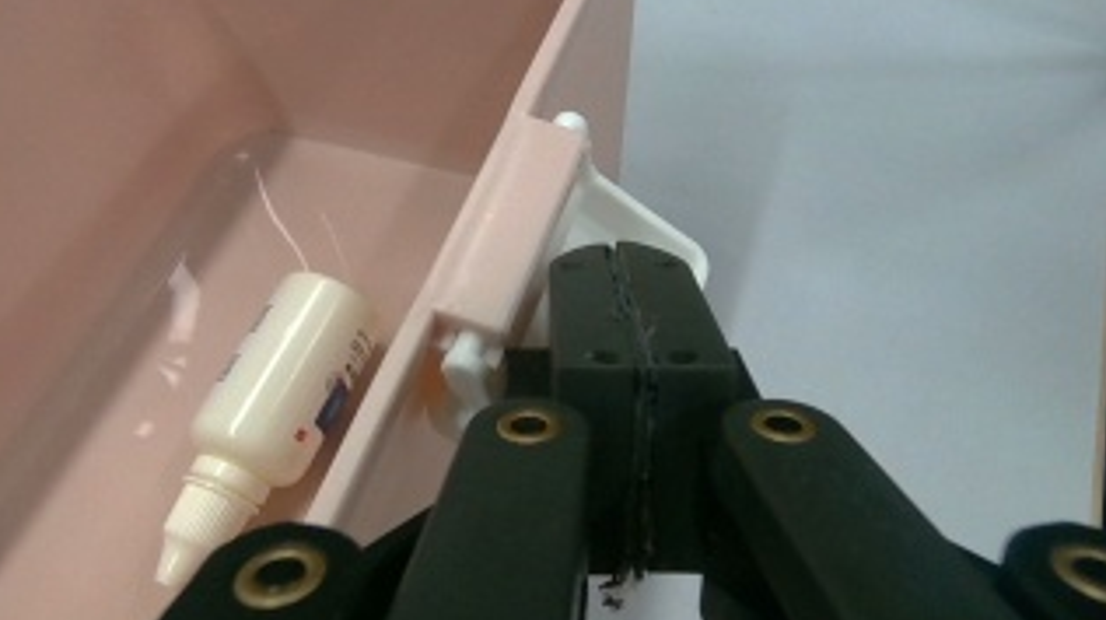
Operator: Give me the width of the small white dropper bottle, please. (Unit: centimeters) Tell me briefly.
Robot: roughly 2.9 cm
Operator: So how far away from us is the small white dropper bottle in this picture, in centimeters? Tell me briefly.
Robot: 18.8 cm.
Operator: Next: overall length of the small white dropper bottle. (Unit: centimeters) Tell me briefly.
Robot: I'd put the small white dropper bottle at 8.7 cm.
